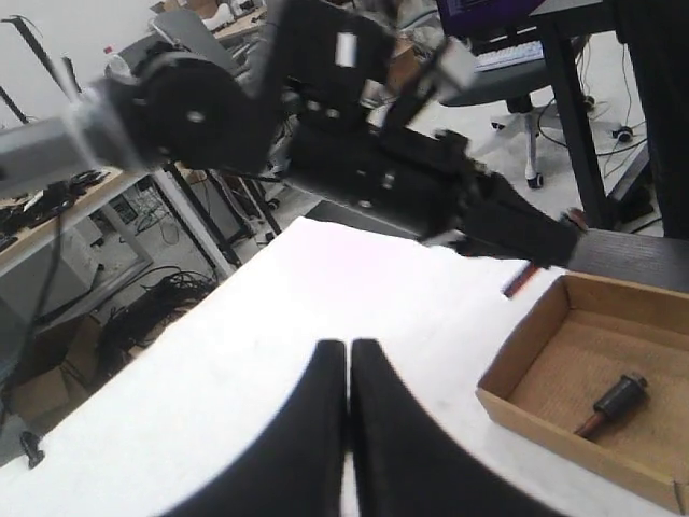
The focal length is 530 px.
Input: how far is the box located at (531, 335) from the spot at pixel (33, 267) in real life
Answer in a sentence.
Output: As the crow flies, the spot at pixel (33, 267) to the box located at (531, 335) is 9.7 feet.
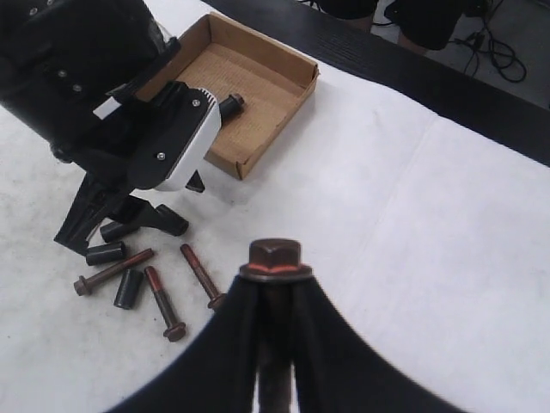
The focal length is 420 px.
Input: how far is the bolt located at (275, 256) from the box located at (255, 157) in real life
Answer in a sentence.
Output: As the crow flies, the box located at (255, 157) to the bolt located at (275, 256) is 1.1 feet.
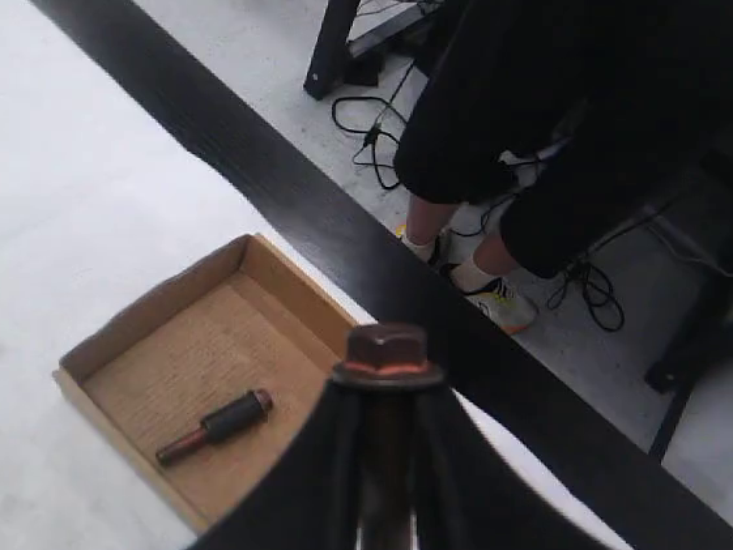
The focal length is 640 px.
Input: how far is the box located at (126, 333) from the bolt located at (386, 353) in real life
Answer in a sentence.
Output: As the crow flies, the bolt located at (386, 353) to the box located at (126, 333) is 1.1 feet.
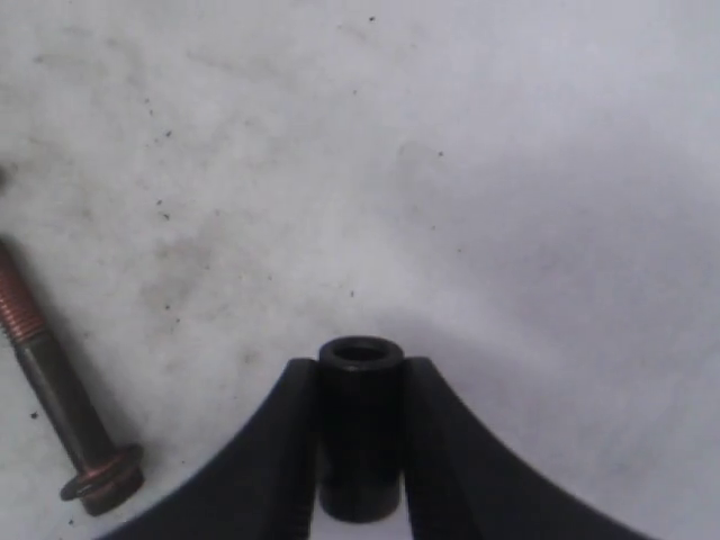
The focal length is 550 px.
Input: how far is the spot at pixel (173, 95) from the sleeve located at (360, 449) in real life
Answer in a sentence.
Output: As the crow flies, the sleeve located at (360, 449) to the spot at pixel (173, 95) is 0.3 feet.
